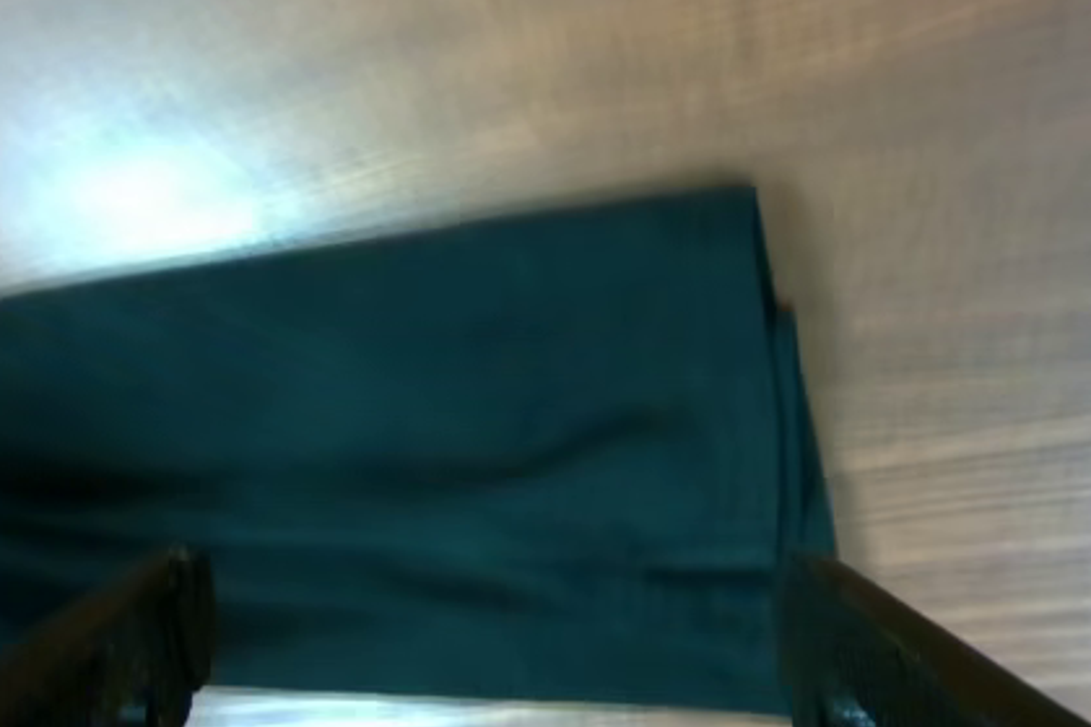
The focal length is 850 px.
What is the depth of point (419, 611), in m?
0.305
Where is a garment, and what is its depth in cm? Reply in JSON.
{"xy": [463, 432], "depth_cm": 30.0}
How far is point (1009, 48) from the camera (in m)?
0.243
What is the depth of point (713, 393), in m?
0.274
